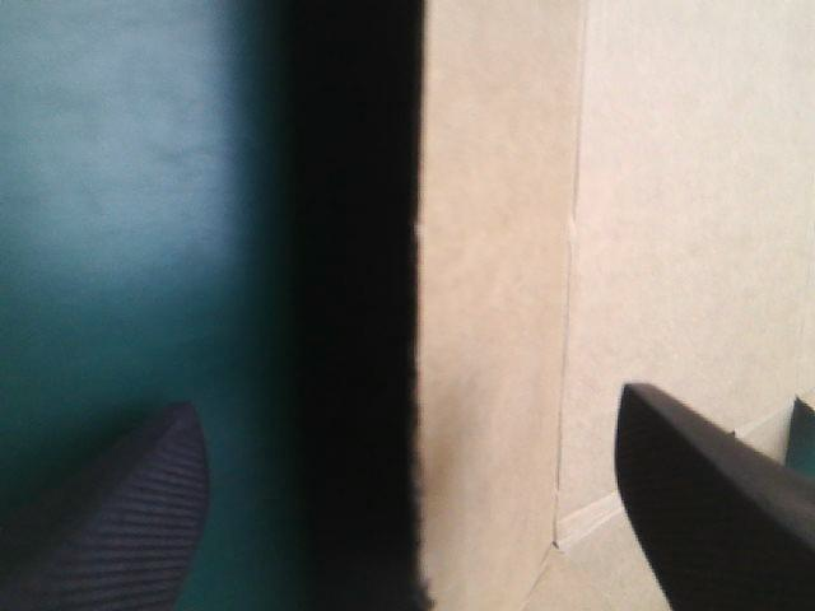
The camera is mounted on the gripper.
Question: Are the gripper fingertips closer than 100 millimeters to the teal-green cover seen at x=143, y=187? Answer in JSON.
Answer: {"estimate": true}

